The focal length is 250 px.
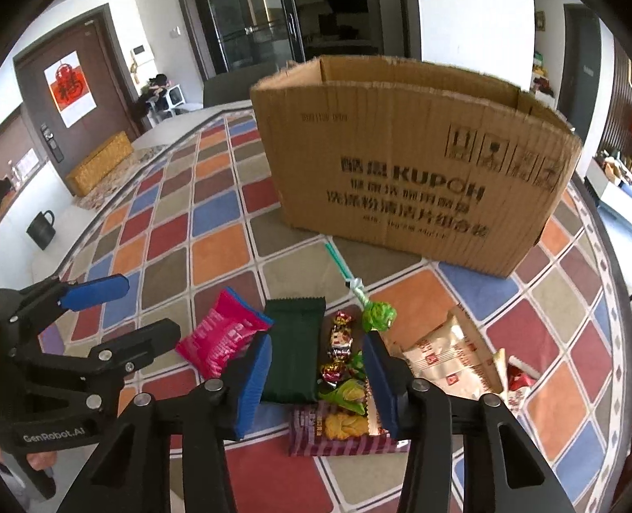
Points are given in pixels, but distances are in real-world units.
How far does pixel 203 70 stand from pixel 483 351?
7.099 feet

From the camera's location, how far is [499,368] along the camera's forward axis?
119 mm

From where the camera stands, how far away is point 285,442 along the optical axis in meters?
0.138

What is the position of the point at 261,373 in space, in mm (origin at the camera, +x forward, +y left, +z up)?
(93, 22, -47)

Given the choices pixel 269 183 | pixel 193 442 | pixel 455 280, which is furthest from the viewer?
pixel 269 183

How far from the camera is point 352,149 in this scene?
0.157 metres

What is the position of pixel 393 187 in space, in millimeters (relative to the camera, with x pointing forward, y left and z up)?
(169, -55, 50)

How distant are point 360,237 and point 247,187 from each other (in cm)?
18.5

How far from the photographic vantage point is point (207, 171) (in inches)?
15.39

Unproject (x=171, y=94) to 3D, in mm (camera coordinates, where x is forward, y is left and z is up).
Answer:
(1504, 1181, 1350)

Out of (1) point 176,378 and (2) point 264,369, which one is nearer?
(2) point 264,369

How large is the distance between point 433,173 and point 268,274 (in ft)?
0.538

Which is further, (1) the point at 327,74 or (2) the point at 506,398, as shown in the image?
(1) the point at 327,74

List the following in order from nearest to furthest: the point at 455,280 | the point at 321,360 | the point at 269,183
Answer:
the point at 321,360 < the point at 455,280 < the point at 269,183

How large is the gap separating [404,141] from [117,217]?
1.642ft

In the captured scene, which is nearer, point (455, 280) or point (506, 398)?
point (506, 398)

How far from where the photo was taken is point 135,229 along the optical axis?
329 mm

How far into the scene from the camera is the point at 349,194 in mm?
192

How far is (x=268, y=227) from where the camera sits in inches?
10.69

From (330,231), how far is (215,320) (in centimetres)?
13.2

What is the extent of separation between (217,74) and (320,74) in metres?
1.915

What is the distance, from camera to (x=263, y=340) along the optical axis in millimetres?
106

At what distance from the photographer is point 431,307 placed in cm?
18.6
